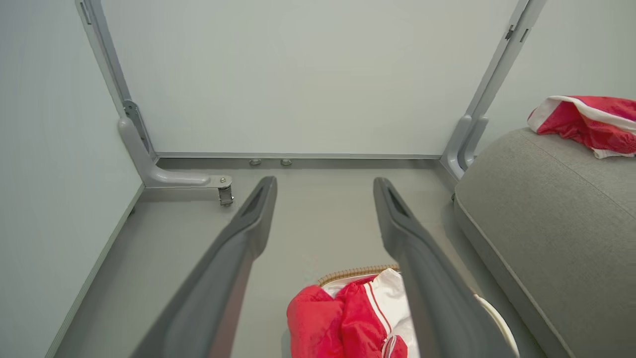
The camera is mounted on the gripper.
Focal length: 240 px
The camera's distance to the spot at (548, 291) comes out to 40.9 cm.
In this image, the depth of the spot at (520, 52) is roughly 63.2 cm.
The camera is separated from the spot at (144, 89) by 58.9 cm.
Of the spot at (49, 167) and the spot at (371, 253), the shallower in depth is the spot at (49, 167).
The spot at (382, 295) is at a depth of 39.5 cm.
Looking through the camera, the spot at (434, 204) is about 73.7 cm away.
